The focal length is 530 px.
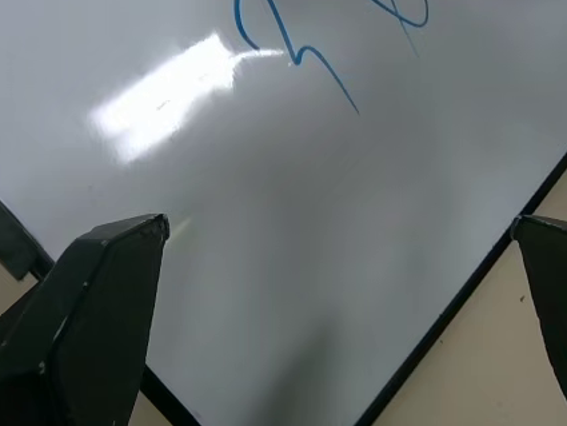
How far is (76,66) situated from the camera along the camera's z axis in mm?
142

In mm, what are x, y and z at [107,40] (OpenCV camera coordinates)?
(-49, -48, 146)

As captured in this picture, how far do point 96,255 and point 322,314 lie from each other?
103 mm

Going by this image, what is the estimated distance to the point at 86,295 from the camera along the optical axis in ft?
0.226

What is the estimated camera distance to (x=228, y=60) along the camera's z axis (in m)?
0.161

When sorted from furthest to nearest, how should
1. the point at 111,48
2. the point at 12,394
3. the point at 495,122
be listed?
the point at 495,122 > the point at 111,48 > the point at 12,394

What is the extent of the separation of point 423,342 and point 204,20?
0.129 m

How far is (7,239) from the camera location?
5.05 inches

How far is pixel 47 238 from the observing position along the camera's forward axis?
0.135 m

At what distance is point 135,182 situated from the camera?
14.6 centimetres

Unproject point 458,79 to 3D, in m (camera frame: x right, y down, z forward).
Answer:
(0.069, -0.053, 0.203)

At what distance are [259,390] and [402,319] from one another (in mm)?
56

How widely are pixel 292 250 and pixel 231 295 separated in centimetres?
2.5

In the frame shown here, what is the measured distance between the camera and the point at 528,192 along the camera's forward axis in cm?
21.2

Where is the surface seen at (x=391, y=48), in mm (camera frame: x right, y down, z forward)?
(40, -61, 190)

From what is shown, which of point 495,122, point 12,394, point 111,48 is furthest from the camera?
point 495,122

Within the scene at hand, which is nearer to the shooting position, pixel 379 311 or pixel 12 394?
pixel 12 394

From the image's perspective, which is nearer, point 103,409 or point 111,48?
point 103,409

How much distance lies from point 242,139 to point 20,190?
6.3cm

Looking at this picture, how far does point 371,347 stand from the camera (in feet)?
0.572

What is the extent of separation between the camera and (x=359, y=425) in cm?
17.0

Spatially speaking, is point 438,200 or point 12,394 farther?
point 438,200

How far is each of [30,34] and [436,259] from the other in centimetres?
14.8
